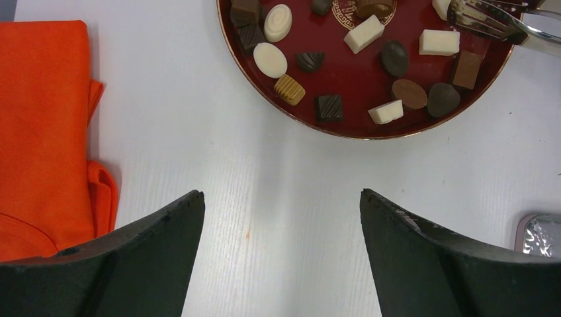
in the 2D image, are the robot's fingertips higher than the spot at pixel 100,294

yes

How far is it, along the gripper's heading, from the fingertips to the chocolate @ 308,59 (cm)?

roughly 17.2 centimeters

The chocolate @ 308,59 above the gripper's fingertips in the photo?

yes

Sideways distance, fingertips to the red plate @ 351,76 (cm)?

right 7.2 centimeters

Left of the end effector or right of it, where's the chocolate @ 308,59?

right

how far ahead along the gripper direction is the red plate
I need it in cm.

roughly 17.4 centimeters

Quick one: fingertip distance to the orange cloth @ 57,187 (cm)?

roughly 25.6 centimeters

